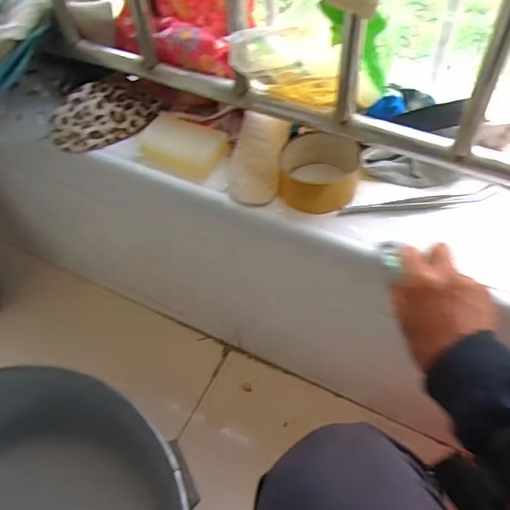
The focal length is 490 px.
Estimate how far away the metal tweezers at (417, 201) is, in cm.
54.1
